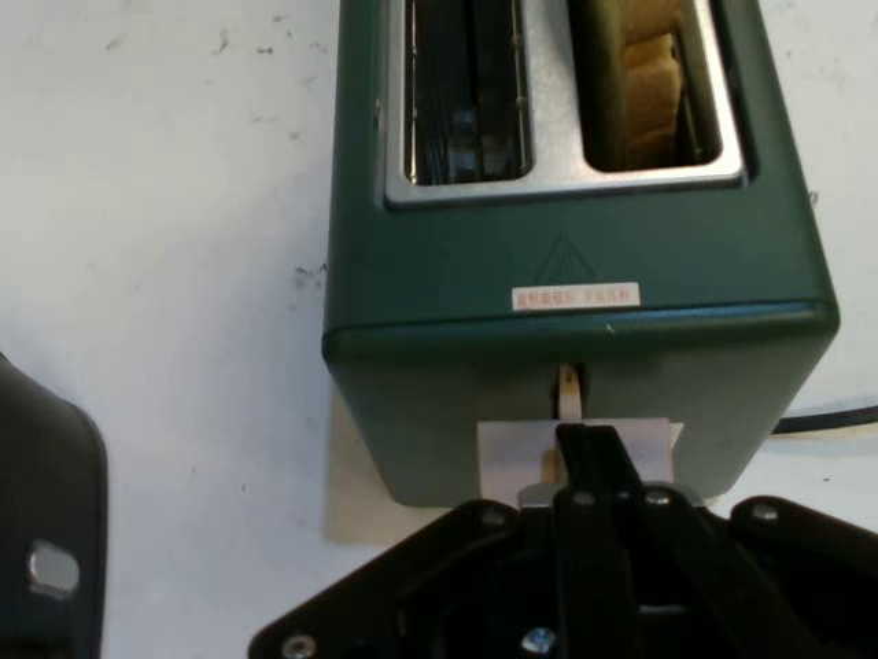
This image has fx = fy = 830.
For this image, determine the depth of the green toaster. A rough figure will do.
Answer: approximately 211 mm
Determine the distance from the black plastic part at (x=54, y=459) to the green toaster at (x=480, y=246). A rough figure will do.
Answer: approximately 216 mm
